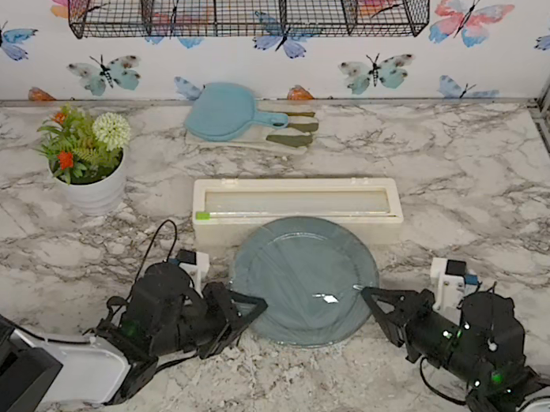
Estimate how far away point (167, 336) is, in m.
0.75
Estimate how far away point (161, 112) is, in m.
1.23
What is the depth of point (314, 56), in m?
1.19
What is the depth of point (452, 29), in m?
1.14
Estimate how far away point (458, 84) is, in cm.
125.3
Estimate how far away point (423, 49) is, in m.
1.18
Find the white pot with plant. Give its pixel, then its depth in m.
(85, 157), 0.949 m
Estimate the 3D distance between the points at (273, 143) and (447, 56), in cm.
38.5
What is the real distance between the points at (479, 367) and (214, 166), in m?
0.60
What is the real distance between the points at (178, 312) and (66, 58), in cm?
66.5
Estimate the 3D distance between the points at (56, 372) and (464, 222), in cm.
78.8
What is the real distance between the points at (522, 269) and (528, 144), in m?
0.29
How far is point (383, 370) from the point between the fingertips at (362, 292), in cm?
13.1
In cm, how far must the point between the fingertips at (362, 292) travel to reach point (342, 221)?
13.7
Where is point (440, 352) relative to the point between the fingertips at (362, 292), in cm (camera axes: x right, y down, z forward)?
7.4, 5.0, -11.3
